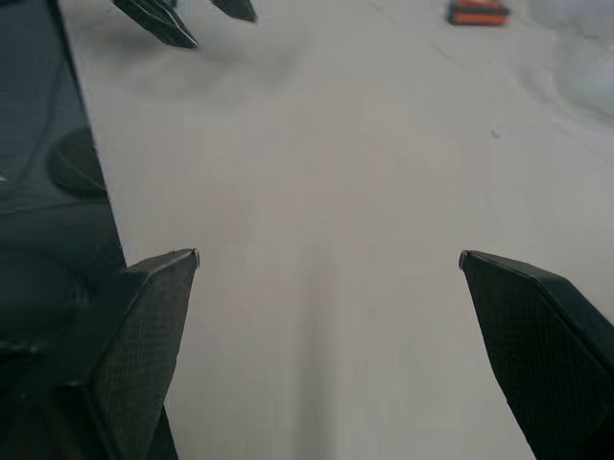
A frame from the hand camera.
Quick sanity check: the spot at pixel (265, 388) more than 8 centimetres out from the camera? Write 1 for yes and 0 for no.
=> 1
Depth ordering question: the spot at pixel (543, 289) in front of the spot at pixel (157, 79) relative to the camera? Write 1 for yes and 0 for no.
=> 1
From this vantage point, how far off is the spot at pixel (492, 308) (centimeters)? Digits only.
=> 8.5
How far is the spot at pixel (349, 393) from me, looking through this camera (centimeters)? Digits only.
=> 17.9
